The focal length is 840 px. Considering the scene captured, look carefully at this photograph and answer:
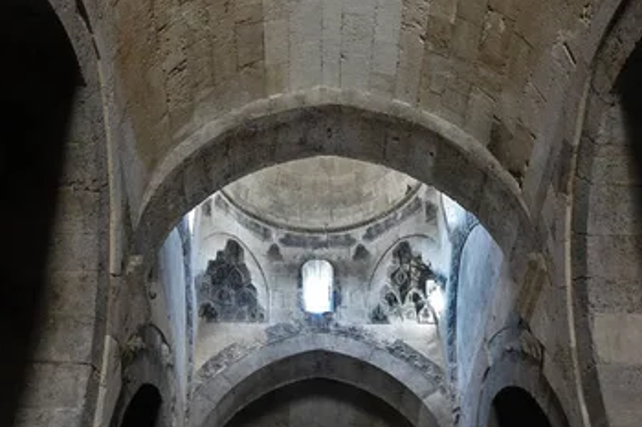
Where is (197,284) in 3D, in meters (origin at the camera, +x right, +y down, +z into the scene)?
(-1.40, 0.81, 9.55)

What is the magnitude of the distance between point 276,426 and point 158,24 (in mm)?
7108

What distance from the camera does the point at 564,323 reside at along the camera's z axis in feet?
15.1

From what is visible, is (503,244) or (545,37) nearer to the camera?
(545,37)

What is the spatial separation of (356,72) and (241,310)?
202 inches

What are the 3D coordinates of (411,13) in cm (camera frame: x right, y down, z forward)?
(54, -118, 500)

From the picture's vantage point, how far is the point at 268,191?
35.7ft

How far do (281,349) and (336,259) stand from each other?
147 cm

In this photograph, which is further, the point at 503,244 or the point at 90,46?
the point at 503,244

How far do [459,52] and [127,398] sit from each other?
2.93 meters

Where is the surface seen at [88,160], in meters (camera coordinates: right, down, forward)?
(-1.17, -0.27, 4.23)

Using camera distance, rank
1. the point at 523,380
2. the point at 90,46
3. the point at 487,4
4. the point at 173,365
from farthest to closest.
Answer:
the point at 173,365 → the point at 523,380 → the point at 487,4 → the point at 90,46

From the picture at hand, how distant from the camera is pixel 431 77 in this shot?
5266mm

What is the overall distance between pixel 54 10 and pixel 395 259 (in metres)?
7.26

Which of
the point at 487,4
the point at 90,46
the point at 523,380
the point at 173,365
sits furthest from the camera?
the point at 173,365

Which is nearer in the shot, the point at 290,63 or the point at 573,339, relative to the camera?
the point at 573,339

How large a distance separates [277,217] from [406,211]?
5.34ft

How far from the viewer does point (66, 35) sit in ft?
12.1

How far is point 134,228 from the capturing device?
4855mm

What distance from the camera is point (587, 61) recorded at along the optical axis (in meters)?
4.31

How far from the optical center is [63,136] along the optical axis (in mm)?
4195

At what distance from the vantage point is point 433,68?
17.1 ft

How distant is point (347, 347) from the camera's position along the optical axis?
975 cm
